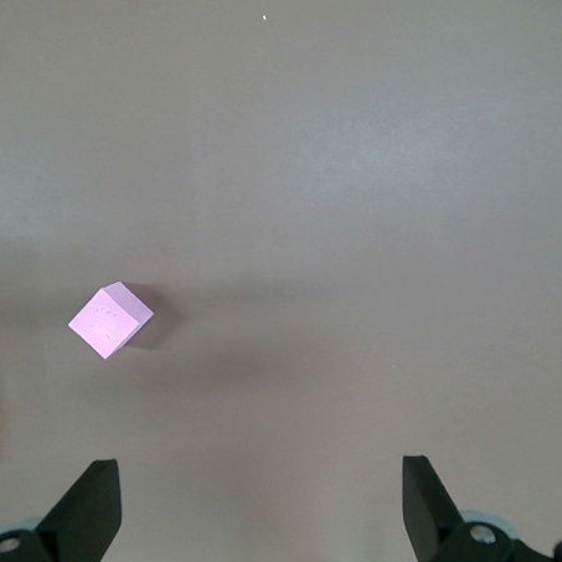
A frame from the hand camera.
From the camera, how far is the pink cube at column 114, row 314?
roughly 0.558 metres

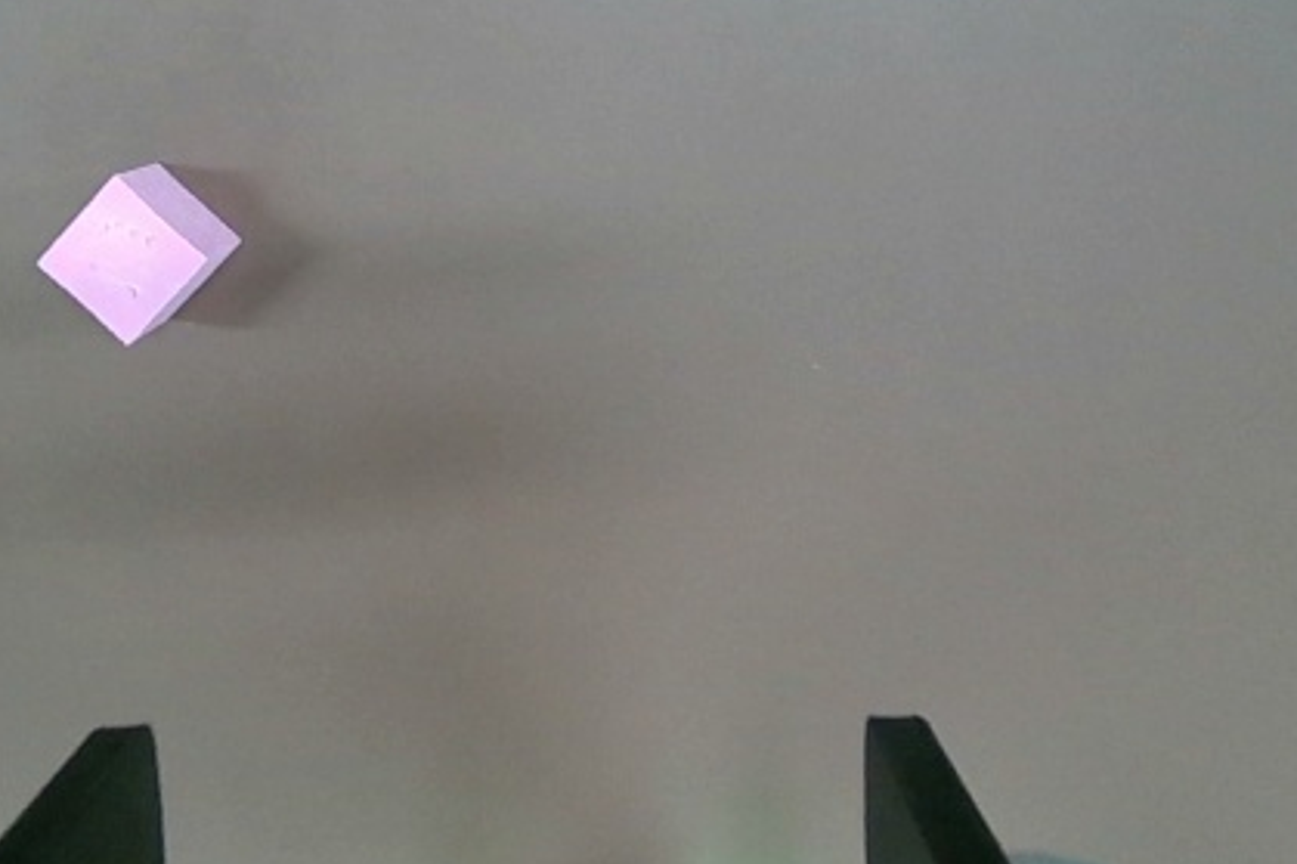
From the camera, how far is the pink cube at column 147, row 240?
roughly 0.582 metres

